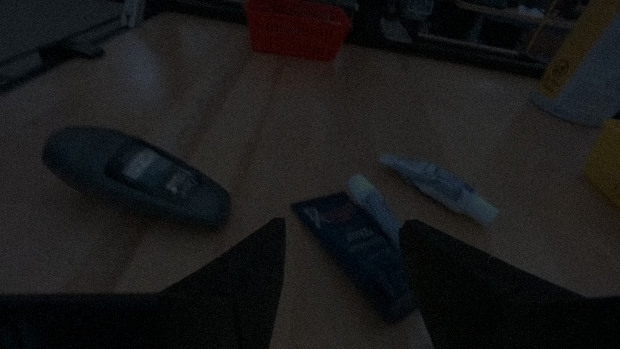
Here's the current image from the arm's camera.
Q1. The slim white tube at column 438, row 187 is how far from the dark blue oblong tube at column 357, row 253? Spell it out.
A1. Eleven centimetres

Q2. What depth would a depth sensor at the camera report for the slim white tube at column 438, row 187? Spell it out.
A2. Twenty-five centimetres

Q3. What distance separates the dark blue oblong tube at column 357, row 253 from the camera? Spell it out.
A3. Eighteen centimetres

